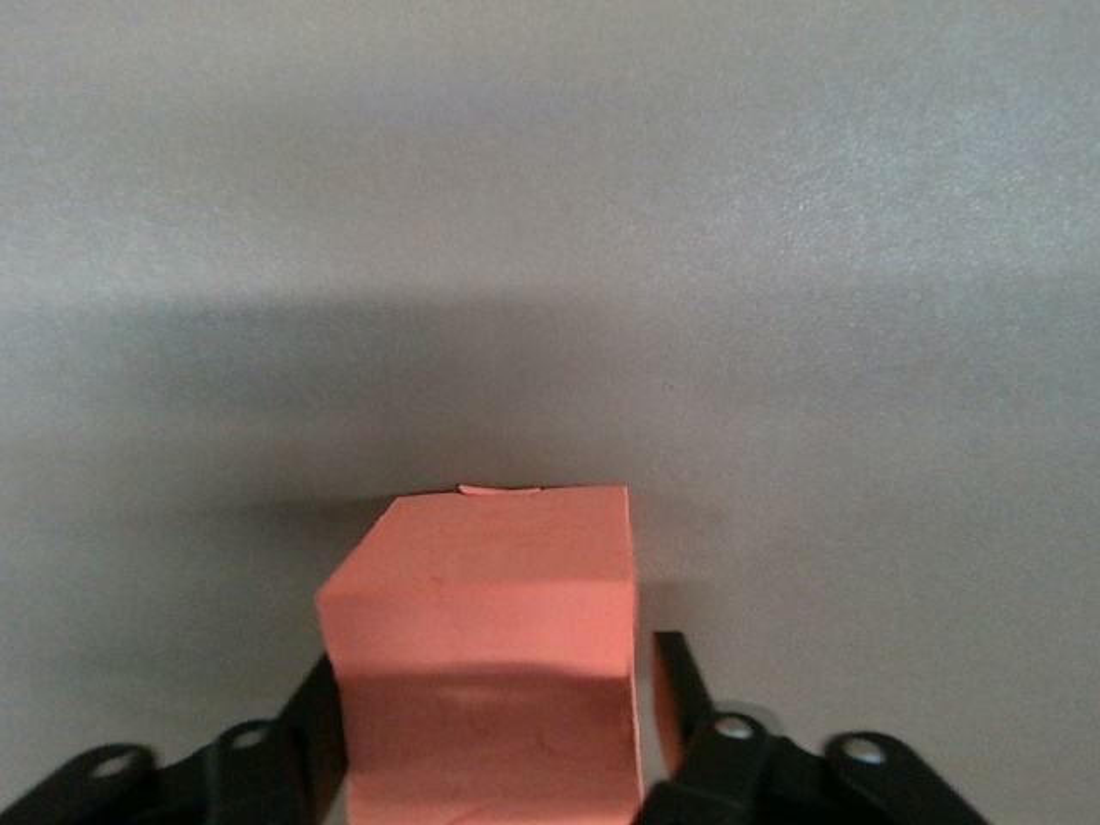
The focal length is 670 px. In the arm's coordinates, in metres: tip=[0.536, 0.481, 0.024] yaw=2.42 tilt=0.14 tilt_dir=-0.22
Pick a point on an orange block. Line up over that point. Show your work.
Orange block: at (490, 638)
Where the gripper would land: (510, 657)
Gap right in the image ~ 0.003 m
Gap up in the image ~ 0.025 m
Image right, in the arm's axes = (cos(yaw), sin(yaw)) = (cos(2.42), sin(2.42)) = (-0.751, 0.661)
Image up, in the arm's axes = (-sin(yaw), cos(yaw)) = (-0.661, -0.751)
Move = gap right * image right + gap up * image up = 0.003 * (-0.751, 0.661) + 0.025 * (-0.661, -0.751) = (-0.019, -0.017) m
Goal = tip + move = (0.536, 0.481) + (-0.019, -0.017) = (0.517, 0.464) m
Distance to move = sqrt((-0.019)**2 + (-0.017)**2) = 0.025 m
Lined up before moving (within 0.02 m)? 0.025 >= 0.02, so no
